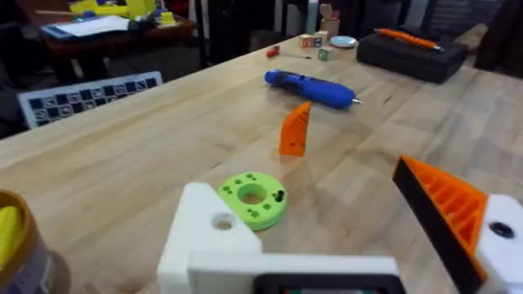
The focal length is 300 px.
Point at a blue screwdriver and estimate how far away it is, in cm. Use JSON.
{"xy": [329, 93], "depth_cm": 59.2}
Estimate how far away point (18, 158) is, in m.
0.461
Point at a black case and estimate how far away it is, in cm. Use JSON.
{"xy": [429, 64], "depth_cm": 70.0}
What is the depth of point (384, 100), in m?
0.647
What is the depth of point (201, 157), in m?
0.472
